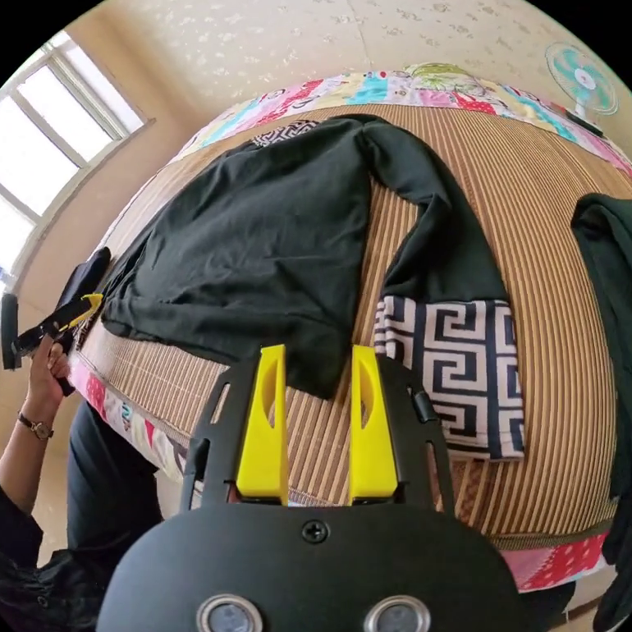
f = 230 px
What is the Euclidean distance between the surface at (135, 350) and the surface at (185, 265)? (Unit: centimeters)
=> ~14.2 centimeters
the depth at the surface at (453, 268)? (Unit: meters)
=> ~0.181 meters
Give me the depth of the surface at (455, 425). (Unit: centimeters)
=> ~12.5 centimeters
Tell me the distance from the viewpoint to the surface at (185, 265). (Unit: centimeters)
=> ~29.3 centimeters
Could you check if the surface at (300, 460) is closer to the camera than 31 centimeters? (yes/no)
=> yes
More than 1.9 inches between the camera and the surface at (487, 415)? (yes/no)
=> yes
